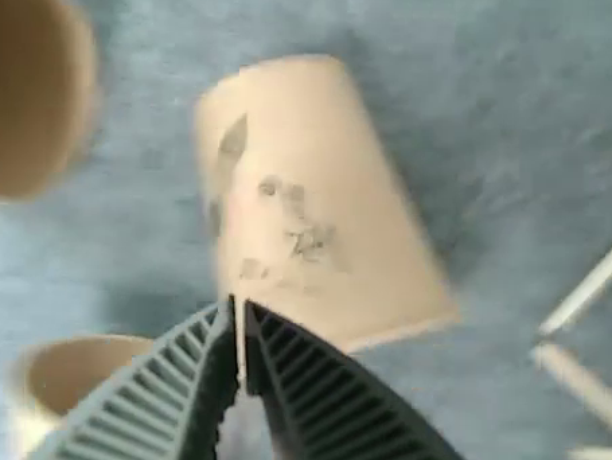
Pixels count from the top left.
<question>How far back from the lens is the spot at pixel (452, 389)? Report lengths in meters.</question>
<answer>0.221 m</answer>
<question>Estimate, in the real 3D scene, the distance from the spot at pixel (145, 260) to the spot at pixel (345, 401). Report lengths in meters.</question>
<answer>0.153 m</answer>
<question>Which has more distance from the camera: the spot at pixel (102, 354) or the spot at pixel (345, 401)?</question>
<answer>The spot at pixel (102, 354)</answer>
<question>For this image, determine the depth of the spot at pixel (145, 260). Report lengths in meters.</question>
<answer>0.233 m</answer>
